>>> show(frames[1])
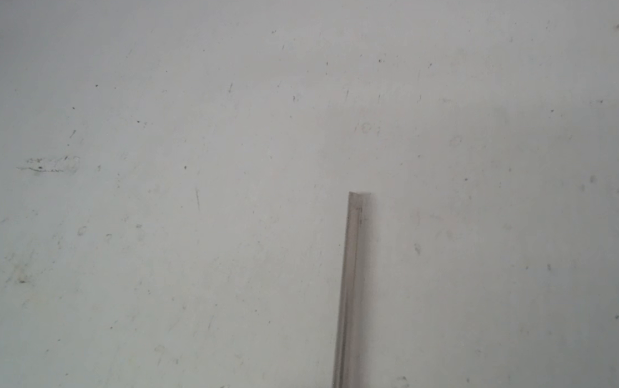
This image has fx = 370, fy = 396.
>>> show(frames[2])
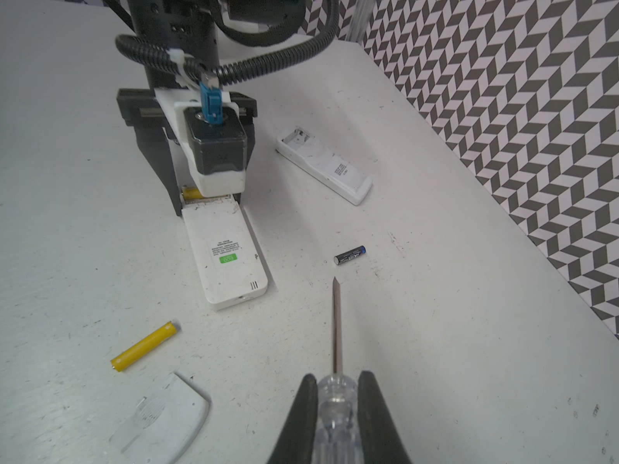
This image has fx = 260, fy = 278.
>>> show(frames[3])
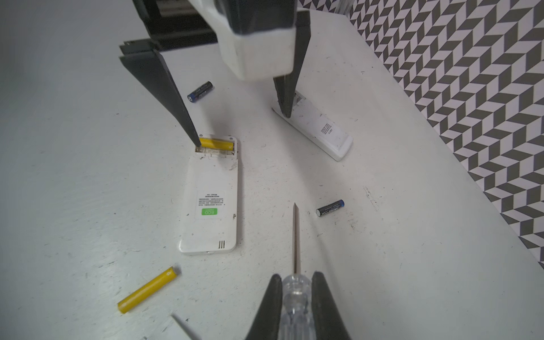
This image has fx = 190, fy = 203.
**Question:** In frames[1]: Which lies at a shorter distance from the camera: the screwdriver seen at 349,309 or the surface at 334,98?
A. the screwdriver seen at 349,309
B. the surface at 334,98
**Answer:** A. the screwdriver seen at 349,309

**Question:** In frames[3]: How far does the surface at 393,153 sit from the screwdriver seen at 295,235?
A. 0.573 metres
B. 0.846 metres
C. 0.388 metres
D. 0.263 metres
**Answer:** D. 0.263 metres

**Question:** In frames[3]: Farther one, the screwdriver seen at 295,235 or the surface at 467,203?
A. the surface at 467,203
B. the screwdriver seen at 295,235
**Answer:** A. the surface at 467,203

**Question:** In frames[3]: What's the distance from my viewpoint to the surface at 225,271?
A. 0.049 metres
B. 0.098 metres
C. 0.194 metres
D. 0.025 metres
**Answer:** C. 0.194 metres

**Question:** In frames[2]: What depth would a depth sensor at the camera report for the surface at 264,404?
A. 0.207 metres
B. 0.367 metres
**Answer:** A. 0.207 metres

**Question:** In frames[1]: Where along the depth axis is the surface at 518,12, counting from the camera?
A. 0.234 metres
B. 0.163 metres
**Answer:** B. 0.163 metres

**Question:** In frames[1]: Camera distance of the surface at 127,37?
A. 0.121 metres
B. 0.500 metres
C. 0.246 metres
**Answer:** C. 0.246 metres

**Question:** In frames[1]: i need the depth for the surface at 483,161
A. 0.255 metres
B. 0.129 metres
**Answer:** B. 0.129 metres

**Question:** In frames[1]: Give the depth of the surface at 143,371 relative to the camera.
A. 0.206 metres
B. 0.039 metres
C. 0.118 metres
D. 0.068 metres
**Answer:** C. 0.118 metres

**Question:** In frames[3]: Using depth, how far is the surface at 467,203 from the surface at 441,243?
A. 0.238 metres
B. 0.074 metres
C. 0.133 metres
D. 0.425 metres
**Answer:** C. 0.133 metres

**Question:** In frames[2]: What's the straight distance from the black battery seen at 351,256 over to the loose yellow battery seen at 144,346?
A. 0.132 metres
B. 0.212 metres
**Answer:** B. 0.212 metres

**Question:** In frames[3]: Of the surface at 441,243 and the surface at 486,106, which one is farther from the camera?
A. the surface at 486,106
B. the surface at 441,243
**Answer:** A. the surface at 486,106

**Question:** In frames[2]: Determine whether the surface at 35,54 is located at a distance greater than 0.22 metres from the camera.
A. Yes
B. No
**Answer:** A. Yes

